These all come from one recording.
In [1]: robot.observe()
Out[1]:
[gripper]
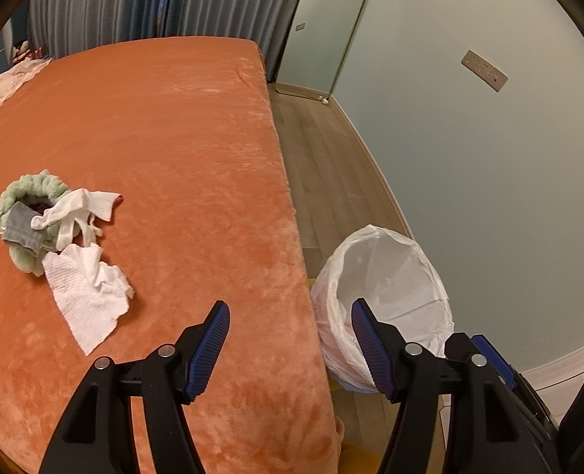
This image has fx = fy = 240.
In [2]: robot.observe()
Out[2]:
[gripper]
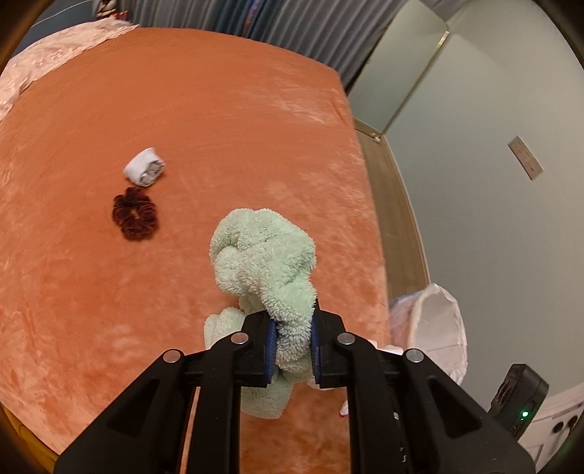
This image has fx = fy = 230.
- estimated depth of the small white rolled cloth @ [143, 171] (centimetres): 28.3
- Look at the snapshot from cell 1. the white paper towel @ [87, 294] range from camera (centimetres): 21.7
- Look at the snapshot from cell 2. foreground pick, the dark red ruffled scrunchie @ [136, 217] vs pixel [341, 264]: dark red ruffled scrunchie @ [136, 217]
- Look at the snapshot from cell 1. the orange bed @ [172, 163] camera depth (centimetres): 37.5
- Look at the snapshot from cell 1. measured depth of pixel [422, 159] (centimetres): 101.5
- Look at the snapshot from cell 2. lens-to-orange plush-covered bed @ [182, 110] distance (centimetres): 42.6
